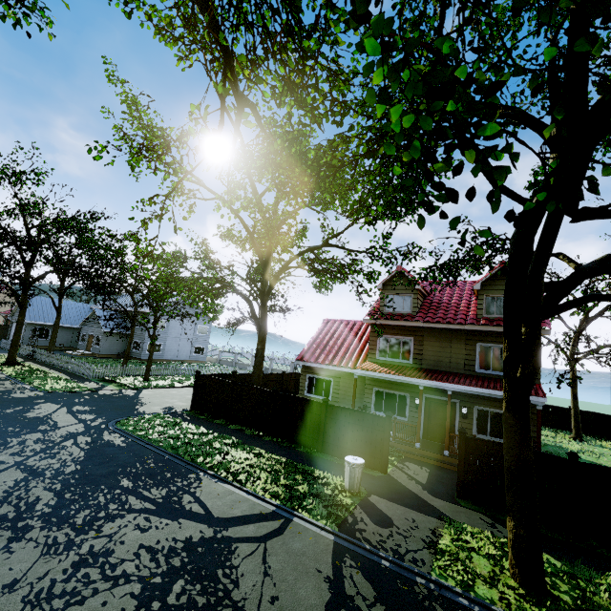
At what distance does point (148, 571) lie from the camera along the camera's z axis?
226 inches

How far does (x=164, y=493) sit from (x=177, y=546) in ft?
7.91

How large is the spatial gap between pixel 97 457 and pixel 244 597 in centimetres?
764

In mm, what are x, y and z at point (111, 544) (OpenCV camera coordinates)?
(-4014, 4942, 6312)

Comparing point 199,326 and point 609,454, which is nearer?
point 609,454

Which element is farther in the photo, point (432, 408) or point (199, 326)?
point (199, 326)

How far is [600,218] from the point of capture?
302cm

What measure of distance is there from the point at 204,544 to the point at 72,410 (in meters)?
12.8

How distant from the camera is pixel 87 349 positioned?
38.8m

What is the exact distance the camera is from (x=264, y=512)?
8.25 meters

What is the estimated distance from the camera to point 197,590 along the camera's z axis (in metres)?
5.44

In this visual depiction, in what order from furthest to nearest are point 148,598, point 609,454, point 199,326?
point 199,326
point 609,454
point 148,598

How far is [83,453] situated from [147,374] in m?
15.7

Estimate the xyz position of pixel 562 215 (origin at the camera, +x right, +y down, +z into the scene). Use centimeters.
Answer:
(370, -130, 439)

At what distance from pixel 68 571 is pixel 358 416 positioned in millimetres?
9510

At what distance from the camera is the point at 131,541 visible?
646cm

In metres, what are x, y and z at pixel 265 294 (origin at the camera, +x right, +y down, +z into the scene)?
(-2.55, -0.71, 19.69)

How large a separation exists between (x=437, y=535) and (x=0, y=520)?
403 inches

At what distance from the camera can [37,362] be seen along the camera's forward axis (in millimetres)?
28391

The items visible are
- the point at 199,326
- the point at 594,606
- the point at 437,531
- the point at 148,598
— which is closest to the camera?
the point at 148,598

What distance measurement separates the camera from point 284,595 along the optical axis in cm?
558

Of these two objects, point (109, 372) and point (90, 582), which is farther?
point (109, 372)

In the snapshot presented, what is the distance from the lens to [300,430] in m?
13.8
